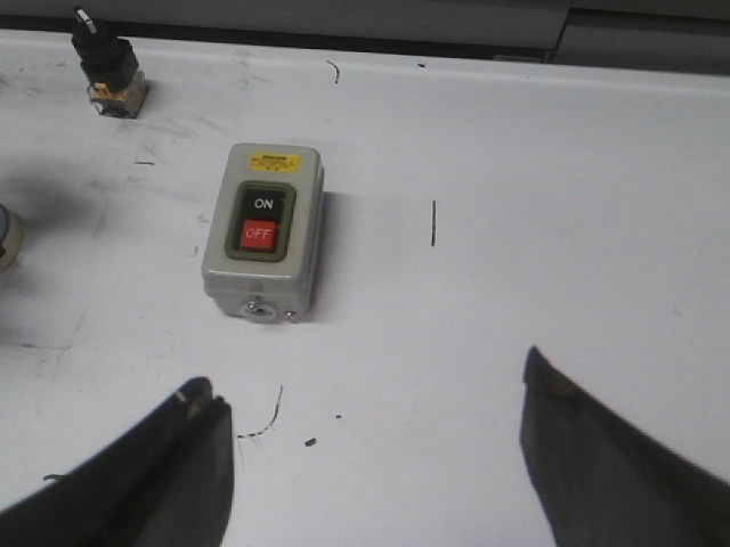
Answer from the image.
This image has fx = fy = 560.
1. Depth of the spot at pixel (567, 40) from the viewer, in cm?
It's about 44.8 cm away.
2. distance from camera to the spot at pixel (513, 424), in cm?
30.9 cm or so.
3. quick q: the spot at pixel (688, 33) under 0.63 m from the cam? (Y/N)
Y
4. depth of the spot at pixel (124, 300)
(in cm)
I'd say 34.5 cm.
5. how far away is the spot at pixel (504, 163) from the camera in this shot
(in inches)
Maybe 15.9 in.
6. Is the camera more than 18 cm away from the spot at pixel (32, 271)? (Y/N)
Y
